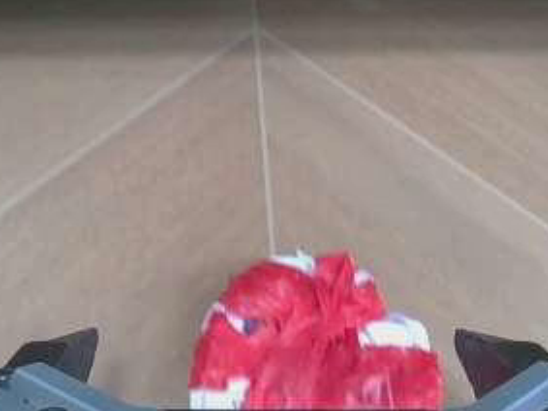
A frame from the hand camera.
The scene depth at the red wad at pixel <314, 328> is 235 mm.
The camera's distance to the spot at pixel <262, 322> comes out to 235 mm.
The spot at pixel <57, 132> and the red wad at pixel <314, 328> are 141 mm apart.
